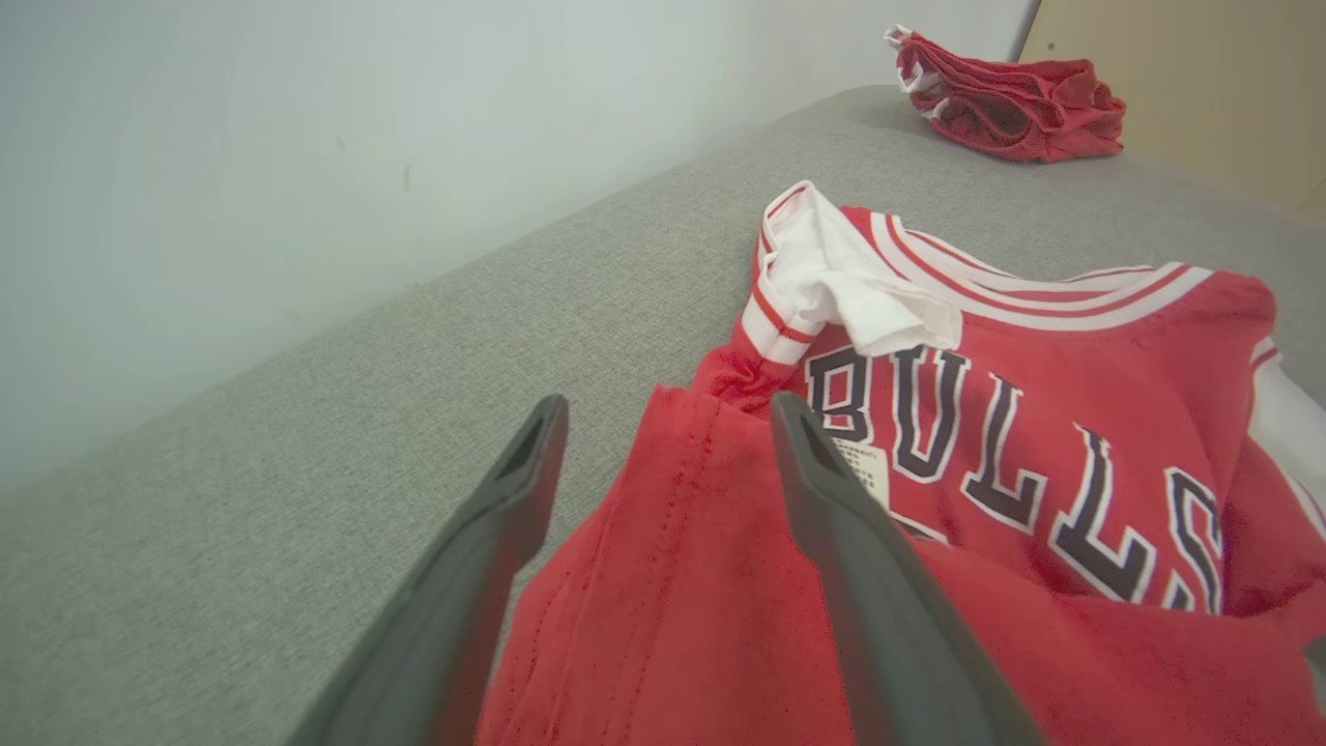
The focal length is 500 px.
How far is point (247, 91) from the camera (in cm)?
29.1
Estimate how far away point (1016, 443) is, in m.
0.164
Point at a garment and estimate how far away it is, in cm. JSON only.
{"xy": [1029, 112], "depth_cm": 33.0}
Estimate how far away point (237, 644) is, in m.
0.145
